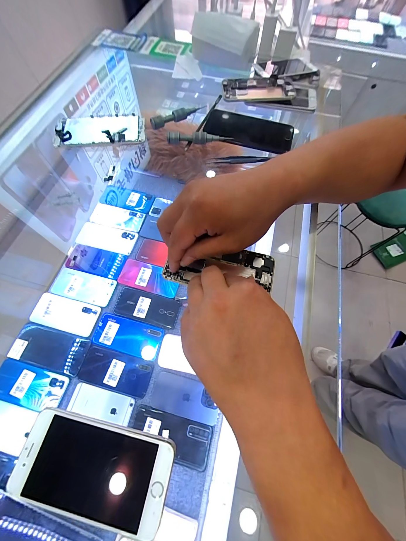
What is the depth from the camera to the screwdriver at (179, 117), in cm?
37.1
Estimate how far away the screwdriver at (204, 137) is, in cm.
34.3
